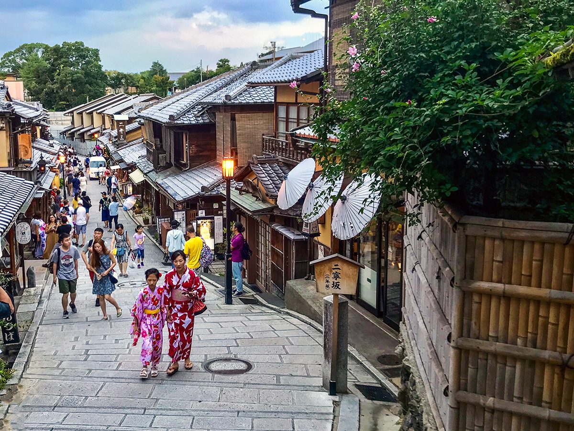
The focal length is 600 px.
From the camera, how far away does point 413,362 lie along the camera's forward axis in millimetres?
7918

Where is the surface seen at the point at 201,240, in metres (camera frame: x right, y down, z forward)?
(-2.57, 0.75, 17.95)

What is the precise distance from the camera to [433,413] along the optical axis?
6.45 meters

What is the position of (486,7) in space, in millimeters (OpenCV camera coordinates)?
(1855, -1926, 5566)

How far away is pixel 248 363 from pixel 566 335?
6751mm

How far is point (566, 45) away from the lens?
4.30 metres

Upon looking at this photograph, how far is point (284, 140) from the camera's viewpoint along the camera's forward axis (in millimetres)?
21656

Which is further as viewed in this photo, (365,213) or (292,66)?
(292,66)

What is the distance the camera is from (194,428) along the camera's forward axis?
26.9 feet

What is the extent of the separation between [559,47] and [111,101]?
76.4 metres

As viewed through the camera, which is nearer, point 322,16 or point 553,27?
point 553,27

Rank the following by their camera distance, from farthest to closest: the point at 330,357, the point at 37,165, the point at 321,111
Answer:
the point at 37,165
the point at 321,111
the point at 330,357

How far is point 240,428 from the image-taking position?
8.22 m

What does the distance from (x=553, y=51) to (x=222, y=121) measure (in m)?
22.6

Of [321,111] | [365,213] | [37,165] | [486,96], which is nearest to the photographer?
[486,96]

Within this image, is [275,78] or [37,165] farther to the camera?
[37,165]

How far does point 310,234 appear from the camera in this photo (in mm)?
16656

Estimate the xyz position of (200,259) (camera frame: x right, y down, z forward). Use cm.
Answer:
(-264, 133, 1822)

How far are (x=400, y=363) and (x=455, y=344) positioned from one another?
19.2ft

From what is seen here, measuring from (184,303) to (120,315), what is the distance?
4994mm

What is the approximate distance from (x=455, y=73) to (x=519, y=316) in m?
2.33

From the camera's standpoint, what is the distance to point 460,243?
543cm

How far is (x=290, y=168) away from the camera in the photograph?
63.1ft
